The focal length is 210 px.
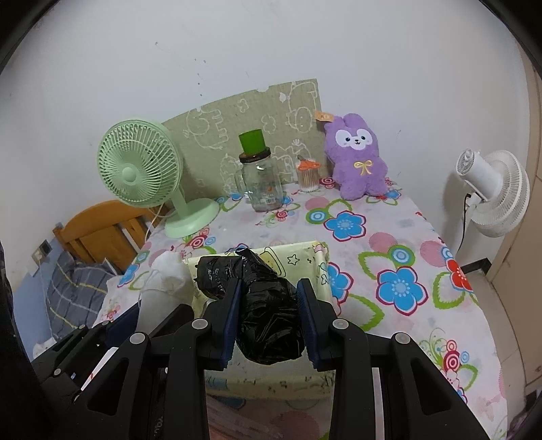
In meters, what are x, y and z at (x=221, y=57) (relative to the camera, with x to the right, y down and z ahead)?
(-0.125, -0.450, 0.385)

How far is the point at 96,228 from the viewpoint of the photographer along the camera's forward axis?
0.720 metres

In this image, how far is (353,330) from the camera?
0.233ft

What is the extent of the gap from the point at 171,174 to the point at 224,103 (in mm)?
249

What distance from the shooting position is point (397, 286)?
25.2 centimetres

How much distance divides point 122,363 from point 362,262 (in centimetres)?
32.7

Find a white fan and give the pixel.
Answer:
(491, 193)

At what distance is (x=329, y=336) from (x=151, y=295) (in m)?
0.112

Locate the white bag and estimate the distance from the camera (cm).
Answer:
(163, 281), 12.2 cm

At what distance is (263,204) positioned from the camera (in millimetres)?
480

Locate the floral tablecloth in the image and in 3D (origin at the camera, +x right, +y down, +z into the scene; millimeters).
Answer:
[400,257], at (212, 42, 290)

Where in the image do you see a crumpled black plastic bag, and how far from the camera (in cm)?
(268, 311), 10.6 cm

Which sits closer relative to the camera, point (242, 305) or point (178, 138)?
point (242, 305)

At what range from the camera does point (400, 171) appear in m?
0.538

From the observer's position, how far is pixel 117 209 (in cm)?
65.1

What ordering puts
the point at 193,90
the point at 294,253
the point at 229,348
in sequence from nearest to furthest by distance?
the point at 229,348 < the point at 294,253 < the point at 193,90

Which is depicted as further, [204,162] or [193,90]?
[204,162]

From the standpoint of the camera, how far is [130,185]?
368mm

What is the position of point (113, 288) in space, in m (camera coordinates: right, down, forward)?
(-0.545, 0.197, 0.563)

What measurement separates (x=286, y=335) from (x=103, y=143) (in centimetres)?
48.9

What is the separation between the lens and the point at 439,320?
187mm
